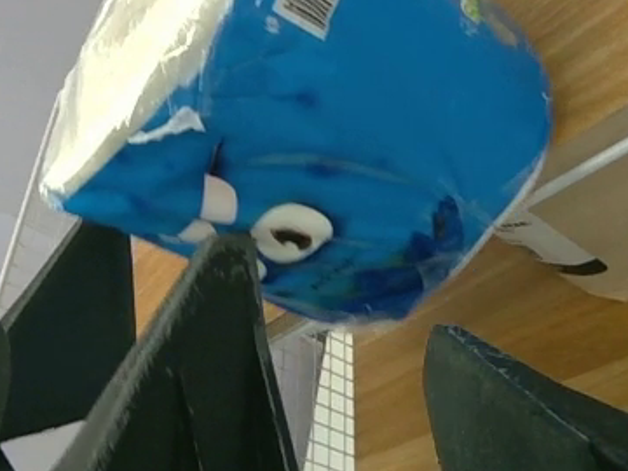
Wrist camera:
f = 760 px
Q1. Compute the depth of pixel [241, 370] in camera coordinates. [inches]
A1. 7.4

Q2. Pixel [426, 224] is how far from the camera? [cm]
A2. 19.5

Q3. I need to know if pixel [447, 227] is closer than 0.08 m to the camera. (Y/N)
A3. N.

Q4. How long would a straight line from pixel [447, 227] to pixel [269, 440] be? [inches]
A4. 2.7

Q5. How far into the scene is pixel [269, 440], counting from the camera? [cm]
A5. 19.0

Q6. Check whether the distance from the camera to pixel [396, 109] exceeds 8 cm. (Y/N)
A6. Y.

